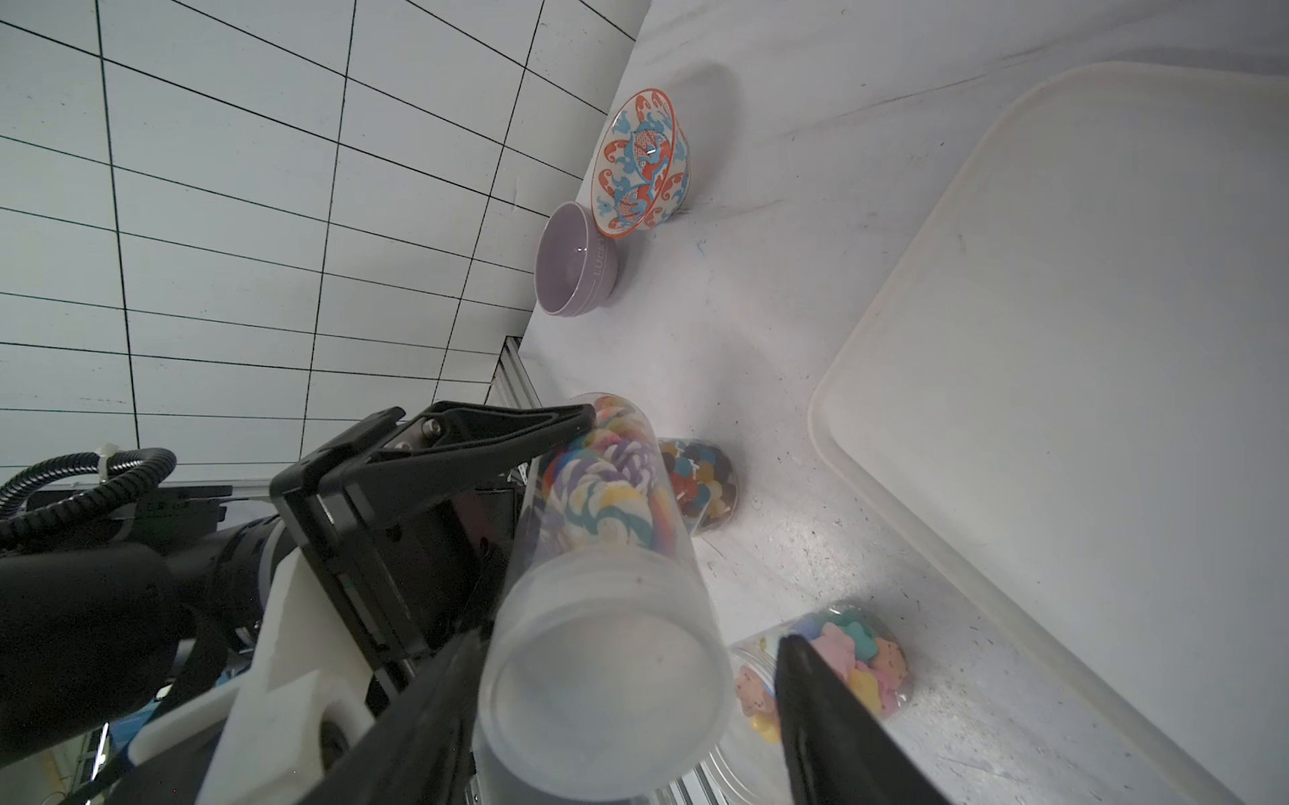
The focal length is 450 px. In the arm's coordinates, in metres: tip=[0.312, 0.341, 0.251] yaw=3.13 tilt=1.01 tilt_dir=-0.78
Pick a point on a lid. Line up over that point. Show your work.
Lid: pixel (599, 669)
Going straight down, the gripper lands at: (648, 653)
Offset right in the image ≈ -0.005 m
Offset up in the image ≈ -0.002 m
Image right, in the arm's axes = (cos(yaw), sin(yaw)) = (cos(3.13), sin(3.13)) = (-1.000, 0.012)
Image up, in the arm's axes = (-sin(yaw), cos(yaw)) = (-0.012, -1.000)
Move = offset right · image right + offset up · image up = -0.005 · (-1.000, 0.012) + (-0.002) · (-0.012, -1.000) = (0.005, 0.002) m
Target = tip + move = (0.312, 0.341) + (0.005, 0.002) = (0.317, 0.343) m
Distance to move = √(0.005² + 0.002²) = 0.005 m
Lined up before moving (within 0.02 m)? 0.005 < 0.02, so yes
